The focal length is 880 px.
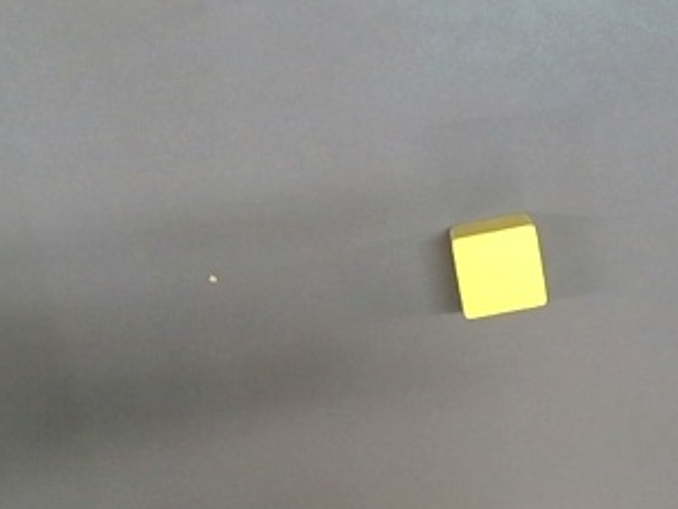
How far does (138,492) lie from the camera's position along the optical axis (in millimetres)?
622

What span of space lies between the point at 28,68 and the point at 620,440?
0.454 meters

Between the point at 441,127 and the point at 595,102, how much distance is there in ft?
0.315

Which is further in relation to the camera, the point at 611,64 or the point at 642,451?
the point at 642,451

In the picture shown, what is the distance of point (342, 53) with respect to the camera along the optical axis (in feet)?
1.786

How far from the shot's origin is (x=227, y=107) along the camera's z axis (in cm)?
55.9

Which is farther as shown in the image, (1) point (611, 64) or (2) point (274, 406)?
(2) point (274, 406)

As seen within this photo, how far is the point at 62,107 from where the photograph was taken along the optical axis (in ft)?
1.876

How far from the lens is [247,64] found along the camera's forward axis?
1.813 feet

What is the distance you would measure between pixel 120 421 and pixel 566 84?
1.220 ft

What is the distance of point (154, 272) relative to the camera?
587 mm

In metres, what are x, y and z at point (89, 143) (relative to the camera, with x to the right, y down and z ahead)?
(-0.158, -0.070, 0.575)

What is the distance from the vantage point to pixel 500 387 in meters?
0.576

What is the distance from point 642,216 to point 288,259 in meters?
0.229

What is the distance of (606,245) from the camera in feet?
1.801

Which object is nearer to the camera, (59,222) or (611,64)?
(611,64)

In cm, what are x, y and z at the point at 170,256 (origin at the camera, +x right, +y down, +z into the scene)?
(-10.9, 0.2, 58.4)

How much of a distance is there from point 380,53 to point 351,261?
0.434ft

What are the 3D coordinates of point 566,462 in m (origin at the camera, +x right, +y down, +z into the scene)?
(0.155, 0.142, 0.581)

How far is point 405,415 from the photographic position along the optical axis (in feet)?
1.927

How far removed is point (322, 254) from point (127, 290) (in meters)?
0.132
